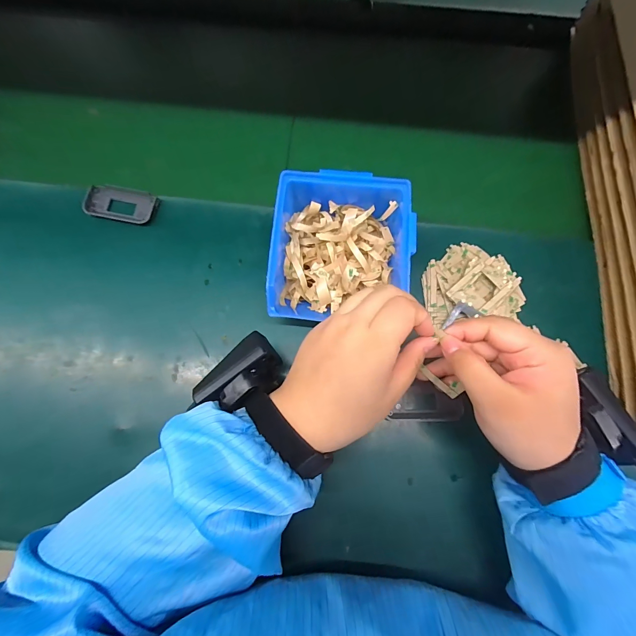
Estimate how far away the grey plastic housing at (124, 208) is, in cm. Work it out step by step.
Opposite edges: (85, 197), (155, 211)
Real size: about 7.8 cm
Size in pixels = sqrt((155 - 85)^2 + (211 - 197)^2) = 71 px
Focal length: about 320 px
Depth = focal length * real size / size in pixels = 320 * 7.8 / 71 = 35.2 cm
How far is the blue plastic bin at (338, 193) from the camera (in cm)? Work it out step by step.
Opposite edges: (321, 169), (321, 321)
Real size: about 14.8 cm
Size in pixels = 321 - 169 = 152 px
Depth = focal length * real size / size in pixels = 320 * 14.8 / 152 = 31.2 cm
